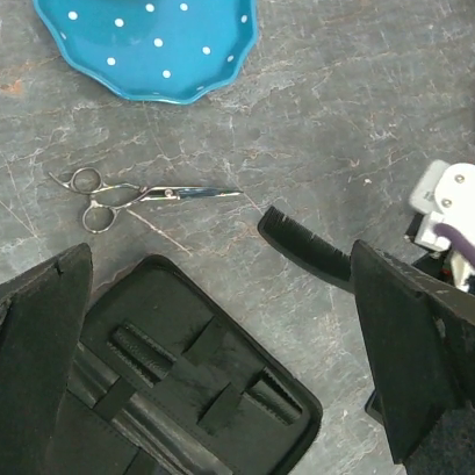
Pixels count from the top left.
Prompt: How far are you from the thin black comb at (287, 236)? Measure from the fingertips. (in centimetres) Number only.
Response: 29.6

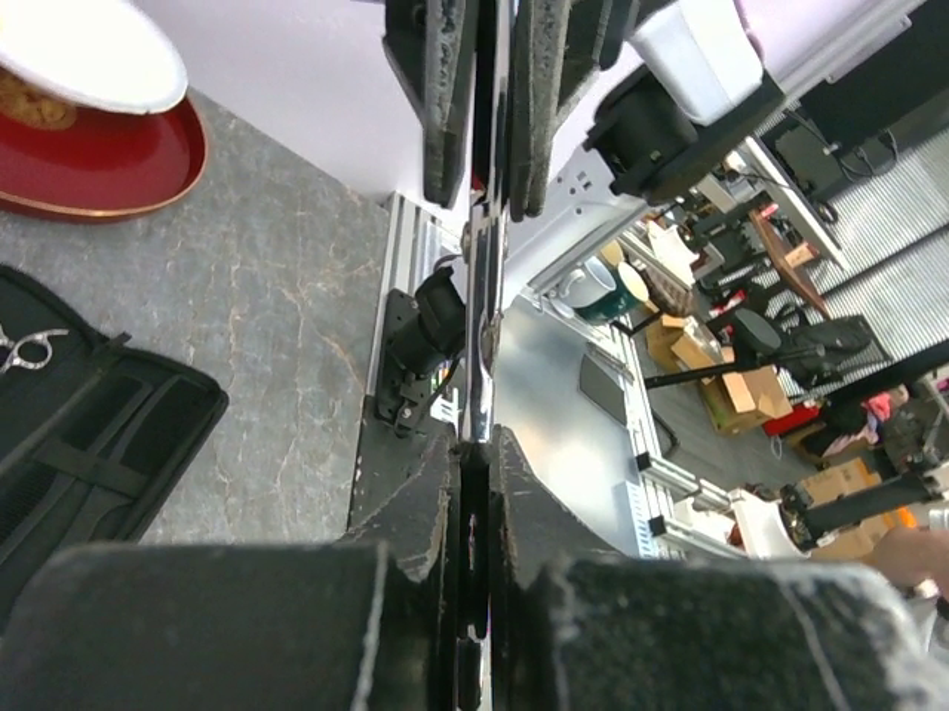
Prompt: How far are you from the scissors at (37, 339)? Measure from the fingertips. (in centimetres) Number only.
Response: 43.8

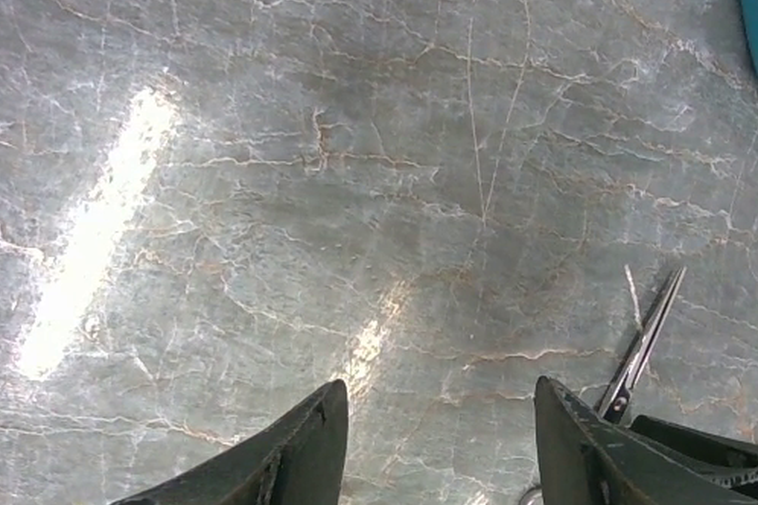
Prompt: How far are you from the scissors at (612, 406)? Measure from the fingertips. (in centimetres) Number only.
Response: 17.1

